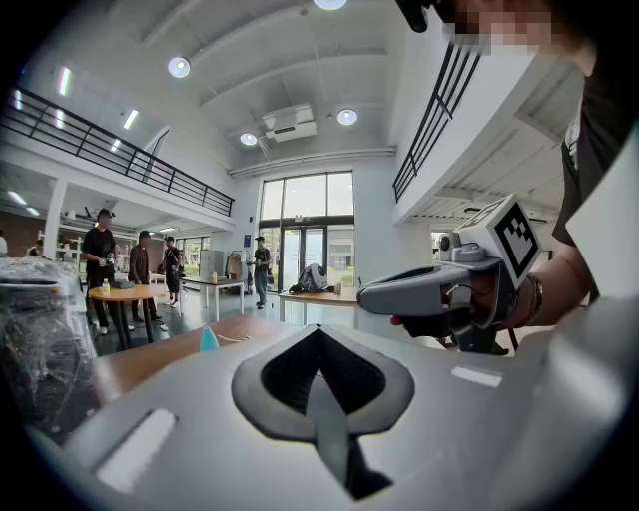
(1) Find the distance between pixel (379, 305) and the camera. In meters, please. Format: JSON
Solution: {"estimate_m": 0.12}
(2) farther from camera: pixel (417, 134) than pixel (449, 249)? Format: JSON
Solution: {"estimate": true}
(3) Which is the far one, pixel (379, 321) or pixel (444, 308)? Format: JSON
Solution: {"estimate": "pixel (379, 321)"}
(4) closer to camera: pixel (443, 217) or pixel (429, 187)? Format: JSON
Solution: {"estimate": "pixel (429, 187)"}
(5) What's the straight distance from pixel (379, 305) over to pixel (379, 321) (meters)? Format: JSON
Solution: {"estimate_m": 3.29}
